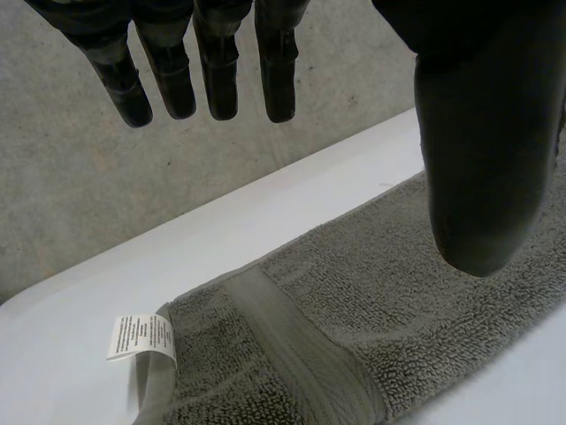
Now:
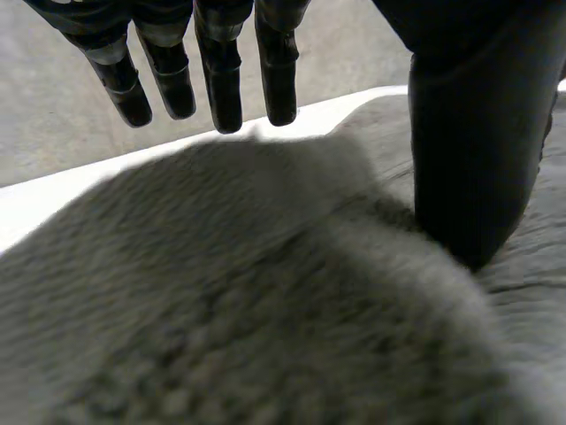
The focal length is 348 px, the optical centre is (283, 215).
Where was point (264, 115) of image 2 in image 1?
[388, 118]
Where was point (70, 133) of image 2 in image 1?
[246, 156]
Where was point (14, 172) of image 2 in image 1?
[214, 190]
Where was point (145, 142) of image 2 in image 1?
[297, 155]
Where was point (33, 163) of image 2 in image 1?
[224, 182]
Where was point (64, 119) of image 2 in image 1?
[242, 146]
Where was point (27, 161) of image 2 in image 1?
[221, 181]
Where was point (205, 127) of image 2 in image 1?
[341, 136]
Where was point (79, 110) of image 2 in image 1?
[251, 138]
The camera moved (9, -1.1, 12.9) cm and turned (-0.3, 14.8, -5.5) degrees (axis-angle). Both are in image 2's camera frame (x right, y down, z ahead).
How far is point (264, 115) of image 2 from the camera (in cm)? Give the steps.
Match in image 1: (388, 118)
Lens distortion: small
Without the rotation = (388, 118) rotated by (0.3, -14.8, 5.5) degrees = (304, 126)
Shift in x = 304 - 264 = 40 px
Pixels from centre = 304 - 283 = 21 px
Depth = (focal length · move right - pixels from centre · move ahead) / shift = (348 · 9 - 21 · 12.9) / 40 = (3132 - 270.9) / 40 = 2861.1 / 40 = 71.5 cm
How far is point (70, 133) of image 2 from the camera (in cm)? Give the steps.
Match in image 1: (246, 156)
Lens distortion: small
Without the rotation = (246, 156) rotated by (0.3, -14.8, 5.5) degrees = (157, 142)
Shift in x = 157 - 70 = 87 px
Pixels from centre = 157 - 283 = -126 px
Depth = (focal length · move right - pixels from centre · move ahead) / shift = (348 · 9 - (-126) · 12.9) / 87 = (3132 - (-1625.4)) / 87 = 4757.4 / 87 = 54.7 cm
